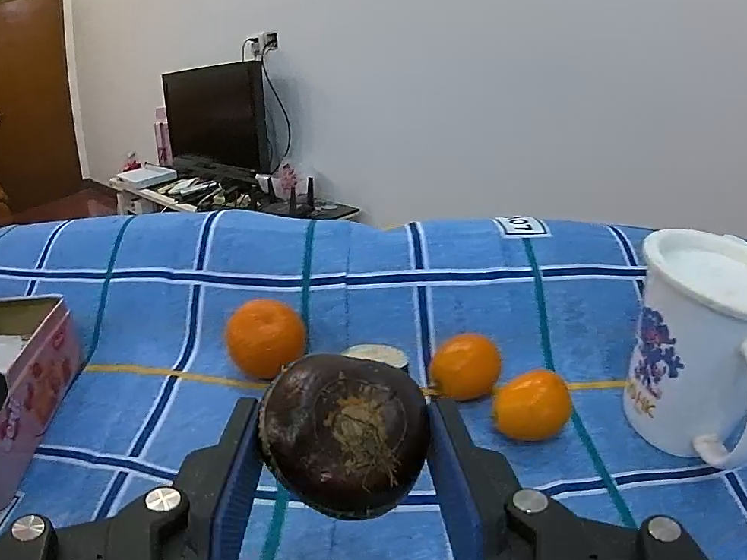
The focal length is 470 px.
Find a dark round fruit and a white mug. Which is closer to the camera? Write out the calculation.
Dark round fruit: pixel (343, 423), depth ≈ 10.5 cm
White mug: pixel (718, 310), depth ≈ 15.3 cm
Depths: 10.5 < 15.3
Answer: dark round fruit
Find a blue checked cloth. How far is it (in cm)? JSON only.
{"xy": [153, 289], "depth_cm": 32.1}
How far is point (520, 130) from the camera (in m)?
1.122
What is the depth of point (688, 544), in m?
0.054
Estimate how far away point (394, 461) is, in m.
0.101
